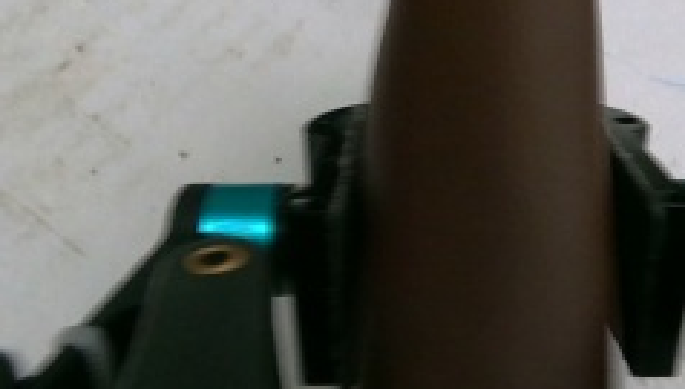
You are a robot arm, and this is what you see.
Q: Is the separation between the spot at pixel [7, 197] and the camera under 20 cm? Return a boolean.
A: True
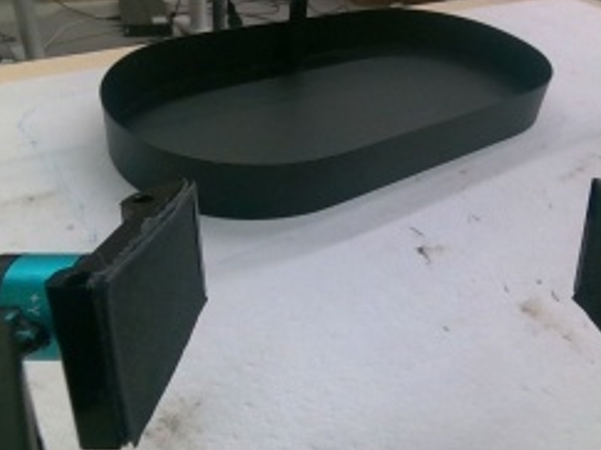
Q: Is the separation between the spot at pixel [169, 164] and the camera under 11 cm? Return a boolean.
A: False
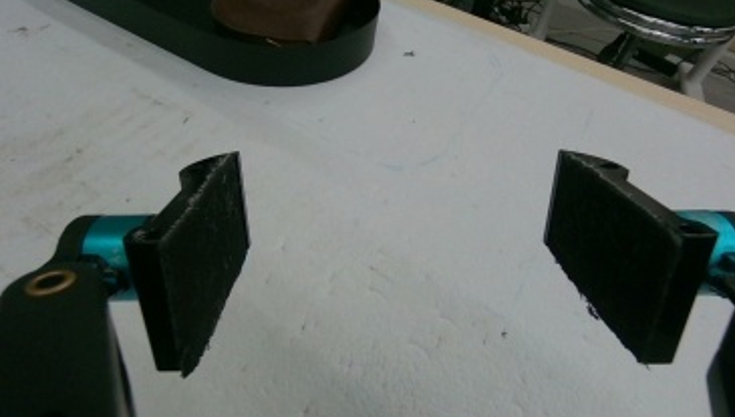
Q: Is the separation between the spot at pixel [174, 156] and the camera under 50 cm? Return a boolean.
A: True
